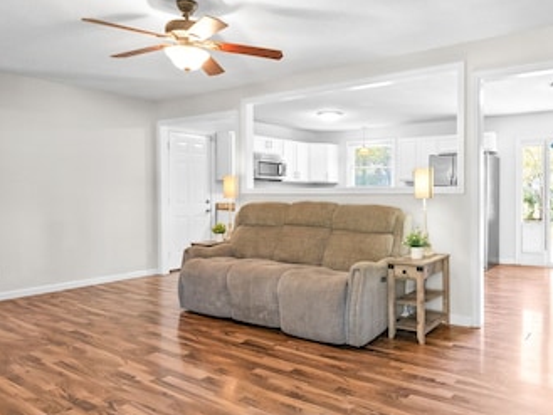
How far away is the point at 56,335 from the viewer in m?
4.18

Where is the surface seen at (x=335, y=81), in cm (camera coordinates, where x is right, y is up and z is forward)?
(62, 129, 470)

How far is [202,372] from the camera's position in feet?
10.3

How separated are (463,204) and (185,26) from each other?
2.51 metres

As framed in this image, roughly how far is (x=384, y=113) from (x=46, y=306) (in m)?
4.90

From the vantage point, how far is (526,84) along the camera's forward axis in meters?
4.85

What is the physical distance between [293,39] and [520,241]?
4950 millimetres

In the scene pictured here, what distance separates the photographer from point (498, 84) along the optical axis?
16.1 ft

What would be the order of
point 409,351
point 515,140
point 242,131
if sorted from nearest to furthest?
point 409,351, point 242,131, point 515,140

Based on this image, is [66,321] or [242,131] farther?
[242,131]

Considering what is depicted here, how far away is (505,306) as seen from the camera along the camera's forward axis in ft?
14.1

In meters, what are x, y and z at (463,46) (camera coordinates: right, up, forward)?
(1.60, 1.39, 3.72)

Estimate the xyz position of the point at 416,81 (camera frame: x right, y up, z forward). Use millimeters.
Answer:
(1592, 1434, 5037)

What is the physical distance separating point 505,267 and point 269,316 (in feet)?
14.1

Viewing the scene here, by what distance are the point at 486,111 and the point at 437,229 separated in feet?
11.4

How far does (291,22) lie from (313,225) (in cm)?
187

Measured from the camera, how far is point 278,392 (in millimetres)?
2751

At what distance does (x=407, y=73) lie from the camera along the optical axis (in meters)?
4.12

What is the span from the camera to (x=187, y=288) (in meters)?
4.55

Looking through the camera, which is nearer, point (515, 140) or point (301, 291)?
point (301, 291)

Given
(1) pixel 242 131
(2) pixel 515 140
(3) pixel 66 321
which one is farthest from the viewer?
(2) pixel 515 140

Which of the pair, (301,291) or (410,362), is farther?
(301,291)

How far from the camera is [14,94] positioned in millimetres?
5616
